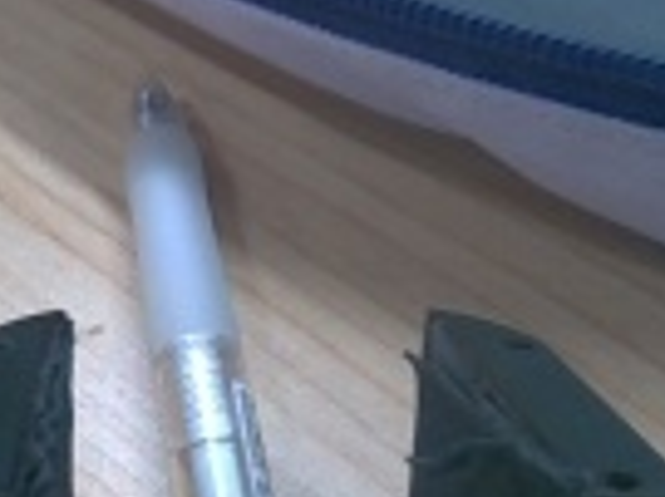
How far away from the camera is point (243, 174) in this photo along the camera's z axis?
163mm

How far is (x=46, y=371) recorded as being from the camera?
0.280ft

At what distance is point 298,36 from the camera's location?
0.14m

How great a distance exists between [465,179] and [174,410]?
0.06 metres

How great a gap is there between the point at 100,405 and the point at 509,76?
0.06 meters

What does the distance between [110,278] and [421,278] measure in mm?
43

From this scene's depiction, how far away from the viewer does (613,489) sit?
0.243 ft

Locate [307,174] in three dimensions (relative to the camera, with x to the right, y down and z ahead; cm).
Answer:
(-0.4, -1.1, 16.3)

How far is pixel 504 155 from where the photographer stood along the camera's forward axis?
0.14 metres

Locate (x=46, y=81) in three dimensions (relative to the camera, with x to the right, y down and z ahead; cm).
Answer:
(-4.8, -2.8, 17.7)

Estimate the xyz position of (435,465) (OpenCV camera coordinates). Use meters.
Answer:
(0.009, 0.019, 0.095)

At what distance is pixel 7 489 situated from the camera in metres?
0.07

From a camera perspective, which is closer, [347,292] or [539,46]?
[539,46]

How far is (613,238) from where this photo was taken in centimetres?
15.5

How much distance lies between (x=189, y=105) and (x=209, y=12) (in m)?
0.03

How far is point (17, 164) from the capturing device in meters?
0.16

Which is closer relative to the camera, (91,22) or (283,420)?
(283,420)

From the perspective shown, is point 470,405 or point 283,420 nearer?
point 470,405

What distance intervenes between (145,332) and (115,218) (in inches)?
0.86

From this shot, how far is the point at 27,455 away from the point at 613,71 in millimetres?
73

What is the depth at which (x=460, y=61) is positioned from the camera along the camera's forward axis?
4.93 inches

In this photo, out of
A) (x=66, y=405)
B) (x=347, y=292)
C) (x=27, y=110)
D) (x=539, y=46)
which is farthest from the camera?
(x=27, y=110)

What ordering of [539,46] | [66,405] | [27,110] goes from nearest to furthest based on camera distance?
1. [66,405]
2. [539,46]
3. [27,110]
